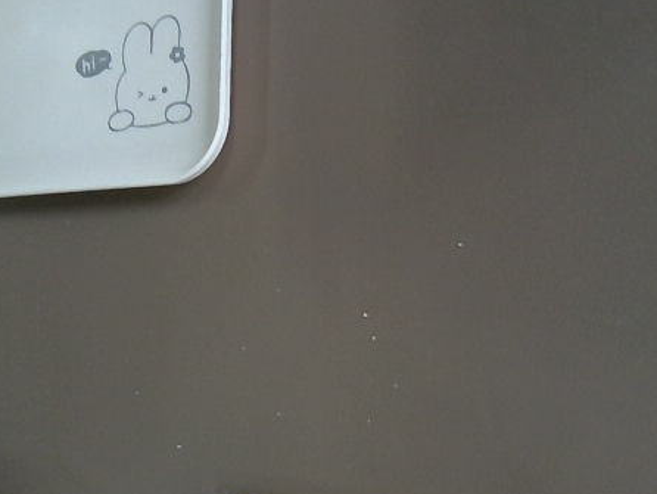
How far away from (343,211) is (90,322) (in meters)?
0.171

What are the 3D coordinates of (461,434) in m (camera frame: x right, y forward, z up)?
(0.057, 0.294, -0.080)

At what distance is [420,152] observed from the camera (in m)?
0.311

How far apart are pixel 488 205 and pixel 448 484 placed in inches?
4.78

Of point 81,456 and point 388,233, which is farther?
point 81,456

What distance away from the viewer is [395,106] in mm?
318

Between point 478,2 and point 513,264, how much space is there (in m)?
0.118

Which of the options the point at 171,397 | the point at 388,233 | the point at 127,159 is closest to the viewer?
the point at 388,233

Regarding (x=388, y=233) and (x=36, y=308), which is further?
(x=36, y=308)

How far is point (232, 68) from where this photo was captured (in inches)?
14.20

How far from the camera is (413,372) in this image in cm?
30.5

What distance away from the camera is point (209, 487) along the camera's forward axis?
1.144 feet

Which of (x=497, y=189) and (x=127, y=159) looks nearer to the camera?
(x=497, y=189)

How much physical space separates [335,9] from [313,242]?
0.379 feet

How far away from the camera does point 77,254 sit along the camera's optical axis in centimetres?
40.2

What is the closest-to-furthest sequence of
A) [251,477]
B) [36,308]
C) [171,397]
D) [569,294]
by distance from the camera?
[569,294] → [251,477] → [171,397] → [36,308]

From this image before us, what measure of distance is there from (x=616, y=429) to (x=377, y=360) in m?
0.103

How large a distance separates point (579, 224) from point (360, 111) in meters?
0.114

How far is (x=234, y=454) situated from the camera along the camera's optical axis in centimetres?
34.4

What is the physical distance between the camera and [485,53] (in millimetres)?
301

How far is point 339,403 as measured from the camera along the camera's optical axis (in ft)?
1.050

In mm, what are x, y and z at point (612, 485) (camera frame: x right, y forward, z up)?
(110, 266, -93)

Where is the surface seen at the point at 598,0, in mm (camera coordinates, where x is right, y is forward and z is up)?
(112, 282, 102)
